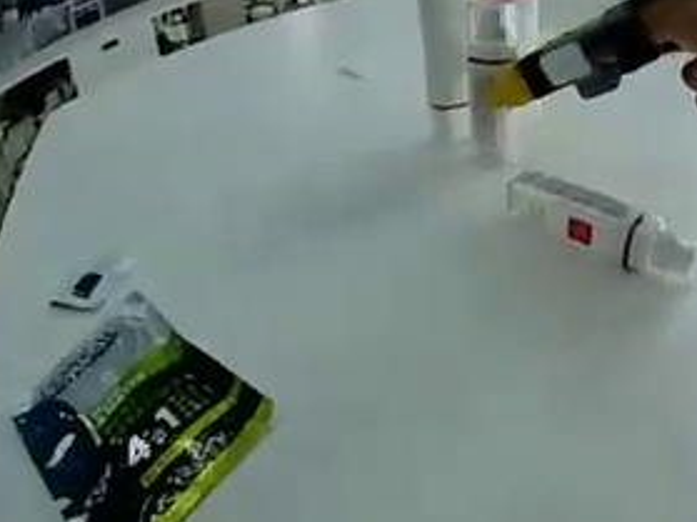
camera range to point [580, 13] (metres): 0.755
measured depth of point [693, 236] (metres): 0.273
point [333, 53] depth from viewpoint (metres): 0.695
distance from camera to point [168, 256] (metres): 0.366
